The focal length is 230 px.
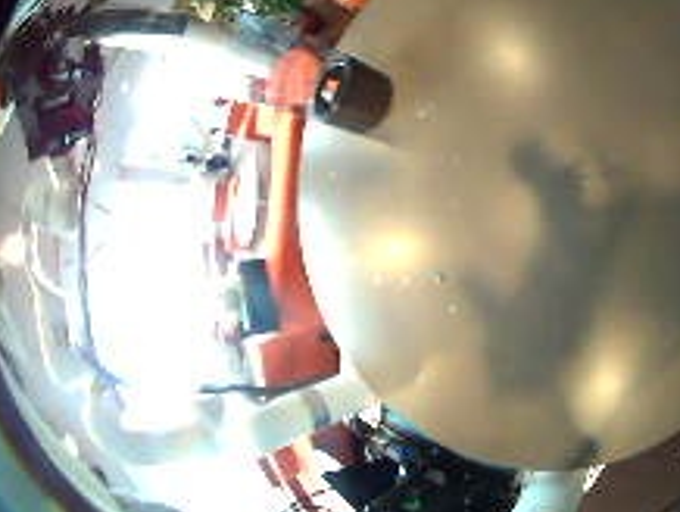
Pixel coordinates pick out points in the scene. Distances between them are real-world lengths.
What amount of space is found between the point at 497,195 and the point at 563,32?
0.206m

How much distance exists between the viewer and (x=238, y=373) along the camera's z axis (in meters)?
4.668

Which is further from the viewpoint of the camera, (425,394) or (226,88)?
(425,394)

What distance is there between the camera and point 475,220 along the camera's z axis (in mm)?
230

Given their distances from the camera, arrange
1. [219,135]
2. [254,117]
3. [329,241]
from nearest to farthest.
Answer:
1. [329,241]
2. [254,117]
3. [219,135]

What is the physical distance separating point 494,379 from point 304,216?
49.5 centimetres

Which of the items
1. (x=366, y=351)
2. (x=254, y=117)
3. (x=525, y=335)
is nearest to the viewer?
(x=525, y=335)

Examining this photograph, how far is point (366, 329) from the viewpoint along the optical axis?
407 mm

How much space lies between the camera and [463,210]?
0.240 metres

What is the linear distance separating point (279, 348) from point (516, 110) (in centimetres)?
170.3

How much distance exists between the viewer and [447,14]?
19.7 centimetres

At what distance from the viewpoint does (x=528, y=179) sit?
0.174m

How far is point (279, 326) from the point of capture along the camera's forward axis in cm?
111.4

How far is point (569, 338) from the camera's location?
6.19 inches

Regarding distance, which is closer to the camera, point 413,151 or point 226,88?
point 226,88

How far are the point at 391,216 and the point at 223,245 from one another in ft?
15.622

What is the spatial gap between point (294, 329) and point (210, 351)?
442.3 cm

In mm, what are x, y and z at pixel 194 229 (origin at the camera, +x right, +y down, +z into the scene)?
(-3120, -424, 4714)

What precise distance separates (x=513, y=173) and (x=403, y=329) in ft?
0.842

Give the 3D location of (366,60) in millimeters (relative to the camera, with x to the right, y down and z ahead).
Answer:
(35, -370, 349)

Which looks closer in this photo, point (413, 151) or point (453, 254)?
point (453, 254)

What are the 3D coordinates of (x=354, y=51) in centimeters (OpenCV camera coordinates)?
(0.9, -43.1, 38.1)

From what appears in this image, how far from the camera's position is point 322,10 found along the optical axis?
1.843 metres
